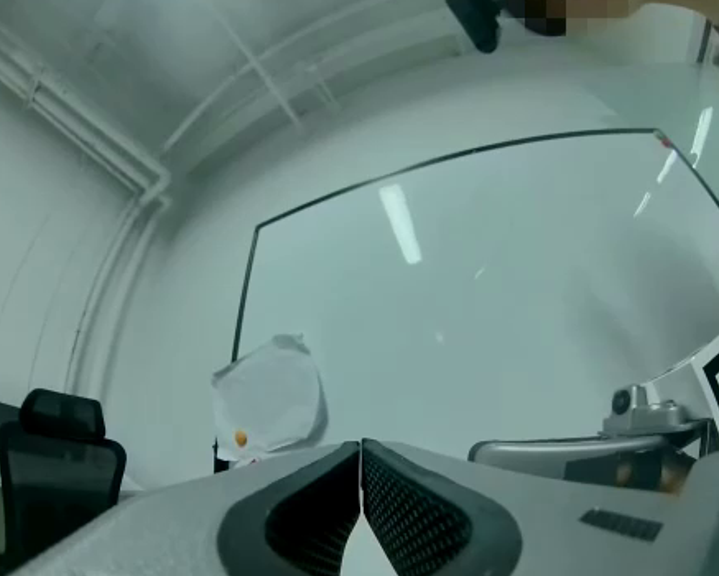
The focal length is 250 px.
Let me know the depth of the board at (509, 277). about 0.376 m
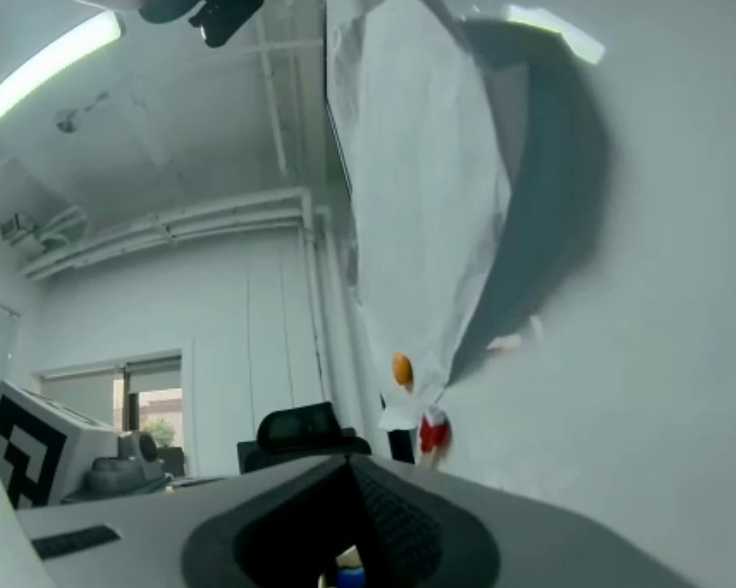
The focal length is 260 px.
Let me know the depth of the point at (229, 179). about 2.372 m
